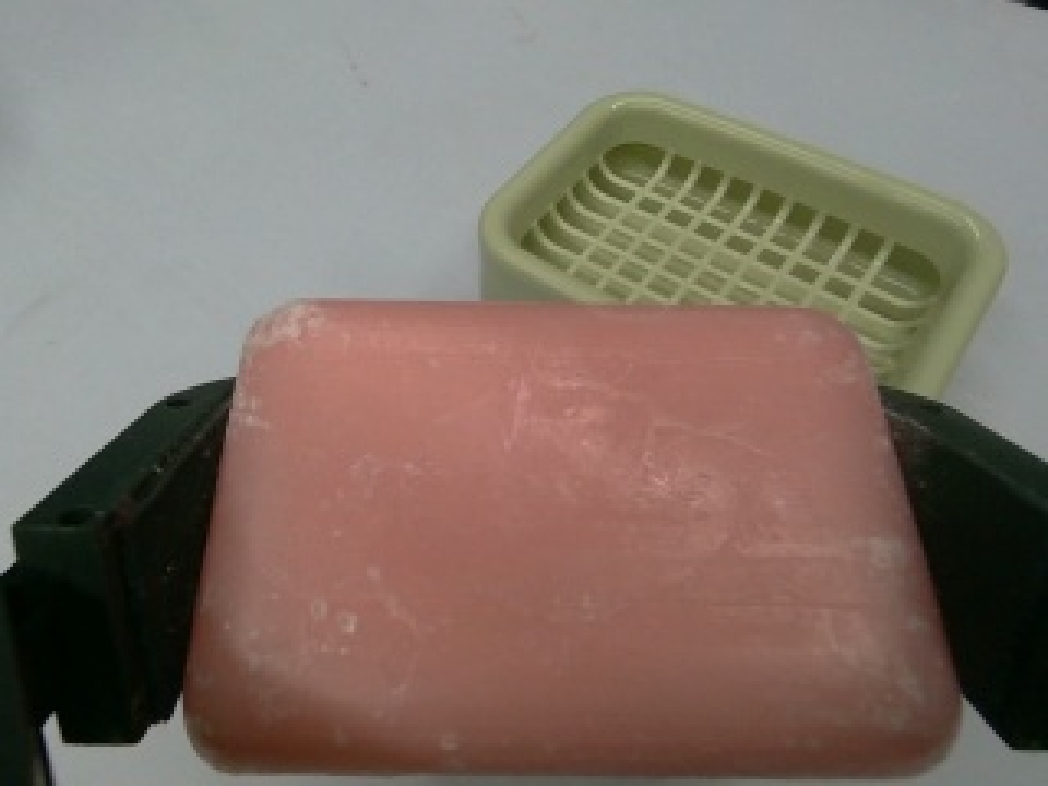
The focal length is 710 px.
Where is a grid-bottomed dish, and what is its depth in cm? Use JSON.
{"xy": [748, 230], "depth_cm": 21.7}
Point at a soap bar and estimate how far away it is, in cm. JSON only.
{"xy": [571, 532], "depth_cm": 7.1}
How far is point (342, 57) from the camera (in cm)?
30.1
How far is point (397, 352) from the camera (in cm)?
8.1
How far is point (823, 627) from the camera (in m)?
0.067
